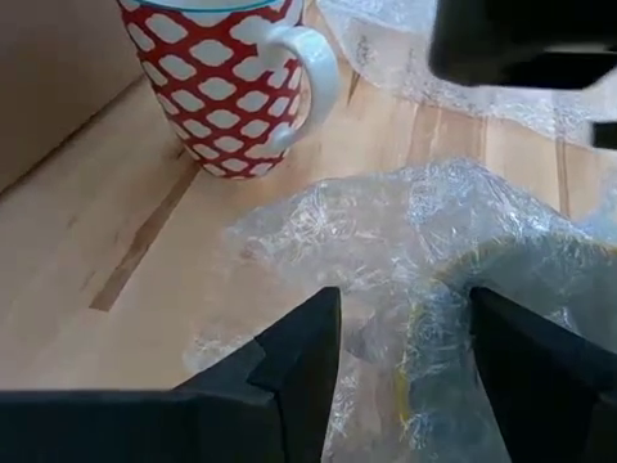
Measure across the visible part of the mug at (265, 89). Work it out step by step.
Actual size ≈ 8.9 cm
Edges: (153, 89), (337, 89)
Size in pixels = 337 - 153 = 184 px
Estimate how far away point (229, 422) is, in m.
0.042
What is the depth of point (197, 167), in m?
0.244
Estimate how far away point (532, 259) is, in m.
0.115
